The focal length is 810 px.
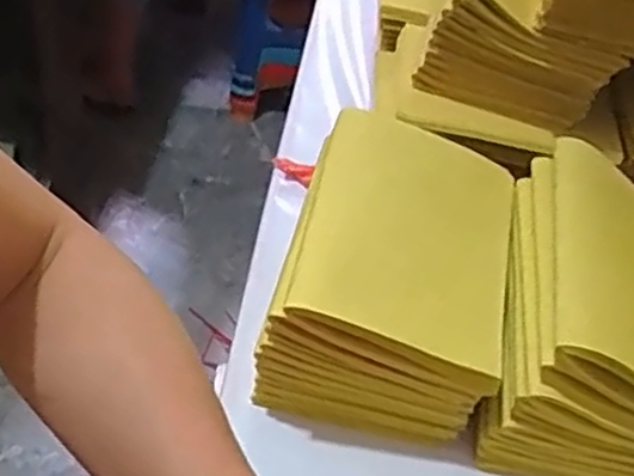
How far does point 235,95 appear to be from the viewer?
2.094 m

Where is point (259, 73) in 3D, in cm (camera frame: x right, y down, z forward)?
(-14.6, -41.8, 205.6)

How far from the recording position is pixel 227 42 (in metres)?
2.111

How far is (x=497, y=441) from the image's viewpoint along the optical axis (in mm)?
438

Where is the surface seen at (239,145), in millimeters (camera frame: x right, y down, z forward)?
(-199, -237, 2069)

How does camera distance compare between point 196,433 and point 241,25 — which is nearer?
point 196,433

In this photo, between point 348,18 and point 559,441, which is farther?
point 348,18

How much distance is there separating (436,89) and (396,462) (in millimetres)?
272

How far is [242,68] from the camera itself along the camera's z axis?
6.782 ft

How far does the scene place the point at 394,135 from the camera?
50.3 centimetres

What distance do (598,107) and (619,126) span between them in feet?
0.074

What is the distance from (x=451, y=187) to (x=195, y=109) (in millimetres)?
1769

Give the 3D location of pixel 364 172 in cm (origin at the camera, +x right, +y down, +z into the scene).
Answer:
(2.8, -3.9, 48.0)

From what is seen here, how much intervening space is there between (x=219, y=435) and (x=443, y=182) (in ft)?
0.732

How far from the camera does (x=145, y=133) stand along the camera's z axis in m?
2.181

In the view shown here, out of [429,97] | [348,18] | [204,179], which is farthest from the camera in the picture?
[204,179]

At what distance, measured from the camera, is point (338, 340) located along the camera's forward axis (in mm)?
405

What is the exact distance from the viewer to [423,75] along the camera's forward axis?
0.585 m

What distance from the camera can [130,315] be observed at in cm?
33.9

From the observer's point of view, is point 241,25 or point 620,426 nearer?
point 620,426

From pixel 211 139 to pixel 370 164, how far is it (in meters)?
1.663

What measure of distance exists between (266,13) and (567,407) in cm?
169.2

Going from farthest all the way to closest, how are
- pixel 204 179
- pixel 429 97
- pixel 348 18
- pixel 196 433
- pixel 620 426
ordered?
pixel 204 179 > pixel 348 18 > pixel 429 97 > pixel 620 426 > pixel 196 433
